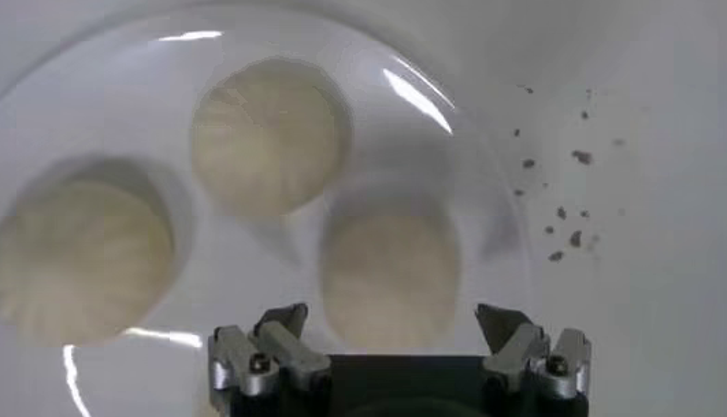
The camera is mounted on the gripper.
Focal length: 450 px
> The surface at (237, 190) or the surface at (683, 241), which one's closer? Format: JSON
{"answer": "surface at (237, 190)"}
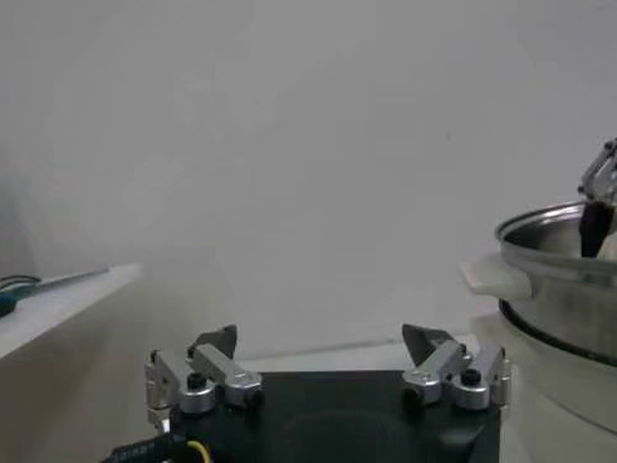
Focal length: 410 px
> The surface at (76, 277) or the surface at (582, 279), which one's closer? Format: JSON
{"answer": "surface at (582, 279)"}
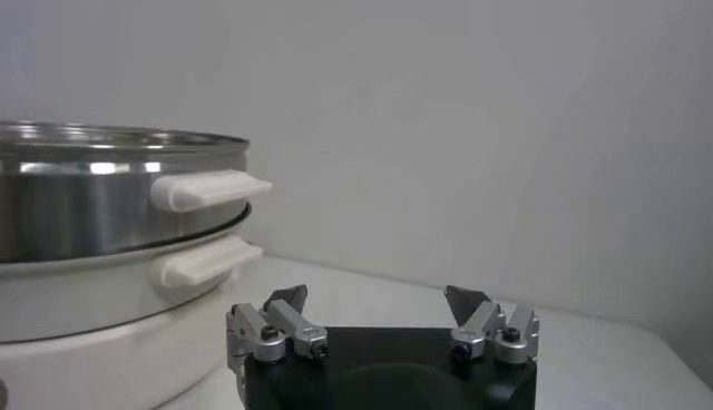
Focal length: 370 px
> The surface at (426, 300) or the surface at (187, 242), which one's closer? Format: JSON
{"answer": "surface at (187, 242)"}
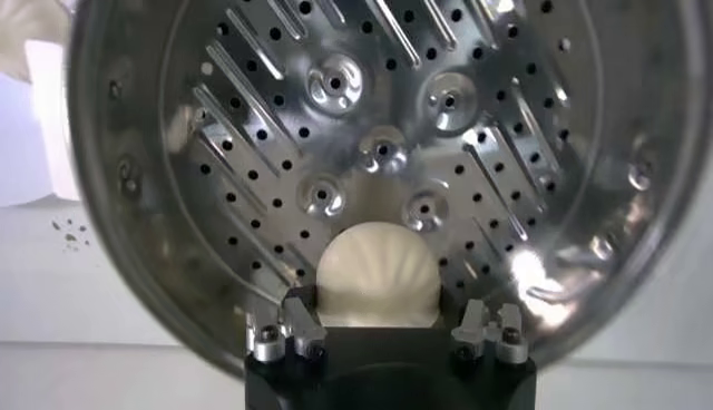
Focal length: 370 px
> The surface at (245, 23) or the surface at (86, 387), which one's closer? Format: JSON
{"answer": "surface at (245, 23)"}
